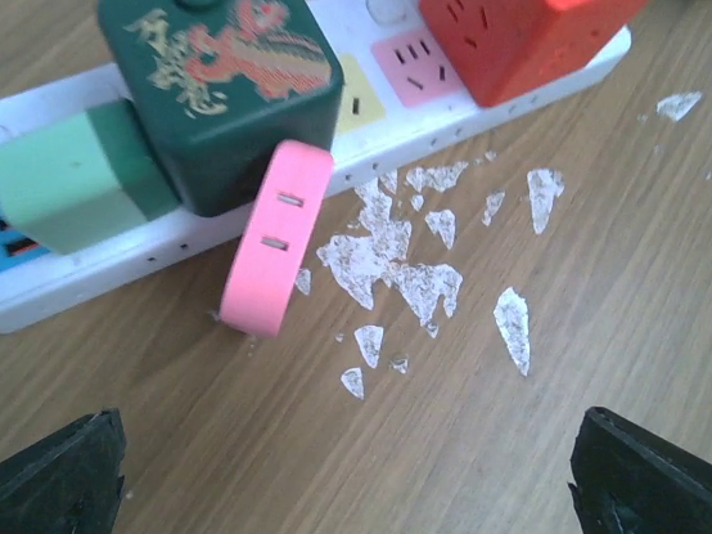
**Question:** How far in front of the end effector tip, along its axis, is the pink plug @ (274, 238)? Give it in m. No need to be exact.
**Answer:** 0.05 metres

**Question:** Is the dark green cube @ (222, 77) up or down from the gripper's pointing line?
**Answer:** Up

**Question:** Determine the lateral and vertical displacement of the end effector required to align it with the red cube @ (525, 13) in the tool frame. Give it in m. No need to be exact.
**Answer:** 0.06 metres right, 0.07 metres up

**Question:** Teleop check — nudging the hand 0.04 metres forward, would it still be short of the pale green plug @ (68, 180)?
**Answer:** Yep

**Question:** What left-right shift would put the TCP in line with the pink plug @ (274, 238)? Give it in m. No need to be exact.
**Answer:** 0.02 metres left

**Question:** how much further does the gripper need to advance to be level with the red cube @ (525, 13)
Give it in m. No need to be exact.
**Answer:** 0.11 metres

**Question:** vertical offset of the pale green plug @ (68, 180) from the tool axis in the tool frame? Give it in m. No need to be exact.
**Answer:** 0.03 metres up

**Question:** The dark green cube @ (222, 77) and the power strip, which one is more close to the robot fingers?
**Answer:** The dark green cube

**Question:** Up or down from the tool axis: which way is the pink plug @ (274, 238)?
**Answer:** Up

